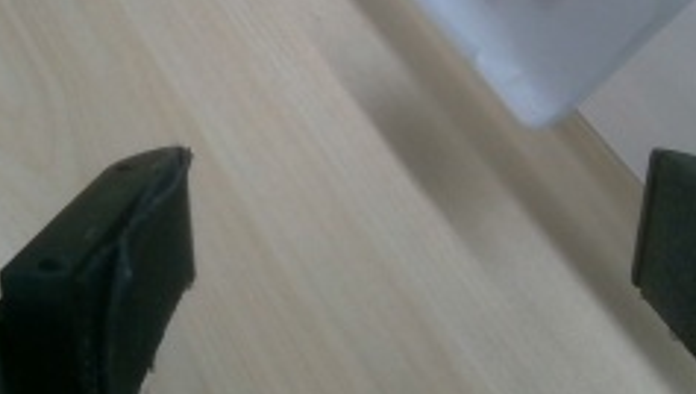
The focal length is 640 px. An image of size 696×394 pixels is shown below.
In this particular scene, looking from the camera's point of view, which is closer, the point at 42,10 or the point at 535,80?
the point at 535,80

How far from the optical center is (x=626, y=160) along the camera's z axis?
0.655 ft

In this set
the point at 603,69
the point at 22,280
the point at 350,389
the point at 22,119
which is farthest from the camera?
the point at 22,119

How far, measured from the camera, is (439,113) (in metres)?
0.205

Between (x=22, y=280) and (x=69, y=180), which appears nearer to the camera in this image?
(x=22, y=280)

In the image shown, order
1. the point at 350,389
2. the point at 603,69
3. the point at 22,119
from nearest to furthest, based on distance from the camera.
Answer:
the point at 603,69
the point at 350,389
the point at 22,119

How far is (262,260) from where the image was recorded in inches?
7.65

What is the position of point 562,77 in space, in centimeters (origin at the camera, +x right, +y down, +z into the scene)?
(4.9, -2.7, 14.3)

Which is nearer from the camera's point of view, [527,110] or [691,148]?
[527,110]

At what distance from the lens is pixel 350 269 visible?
0.193 metres

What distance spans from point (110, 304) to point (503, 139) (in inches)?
6.07

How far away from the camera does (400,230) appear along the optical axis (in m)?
0.196

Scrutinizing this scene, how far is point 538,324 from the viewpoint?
0.188m

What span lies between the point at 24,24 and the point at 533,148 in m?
0.177

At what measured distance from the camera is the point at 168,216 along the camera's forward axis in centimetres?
8.7

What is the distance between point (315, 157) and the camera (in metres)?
0.202

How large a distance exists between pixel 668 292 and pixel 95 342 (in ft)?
0.249

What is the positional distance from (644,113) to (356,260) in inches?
4.11

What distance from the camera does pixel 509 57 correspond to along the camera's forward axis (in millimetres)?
150

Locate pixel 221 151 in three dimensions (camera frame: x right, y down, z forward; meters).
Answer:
(-0.040, -0.015, 0.204)

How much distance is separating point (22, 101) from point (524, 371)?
179 millimetres

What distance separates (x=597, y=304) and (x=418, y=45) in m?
0.098

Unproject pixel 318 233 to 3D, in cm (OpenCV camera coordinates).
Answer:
(-0.9, 1.1, 19.6)
